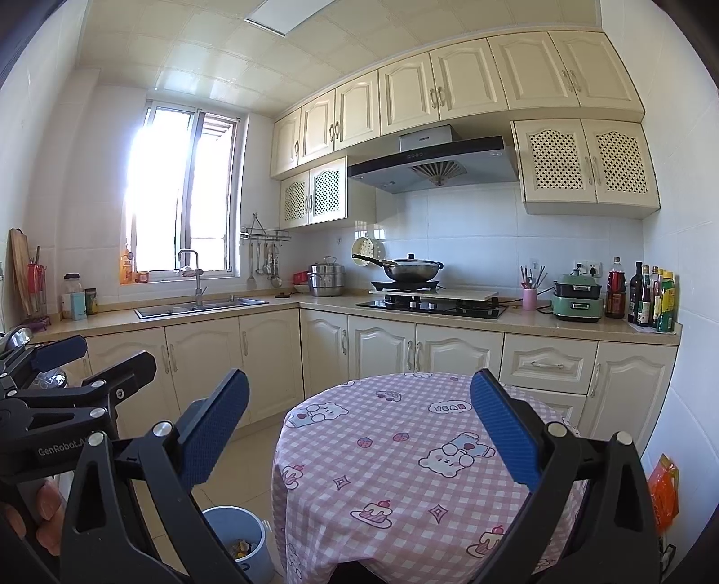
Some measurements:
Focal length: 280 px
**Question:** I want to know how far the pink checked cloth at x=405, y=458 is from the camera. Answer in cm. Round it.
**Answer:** Maybe 38 centimeters.

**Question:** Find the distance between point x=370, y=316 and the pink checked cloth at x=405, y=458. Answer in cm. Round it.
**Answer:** My estimate is 102 centimeters.

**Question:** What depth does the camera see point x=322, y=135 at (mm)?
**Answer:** The depth is 1720 millimeters.

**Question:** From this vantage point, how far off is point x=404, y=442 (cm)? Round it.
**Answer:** I'd estimate 43 centimeters.

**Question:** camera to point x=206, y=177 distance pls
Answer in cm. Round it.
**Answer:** 182 centimeters from the camera.

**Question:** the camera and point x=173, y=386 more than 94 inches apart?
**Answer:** no

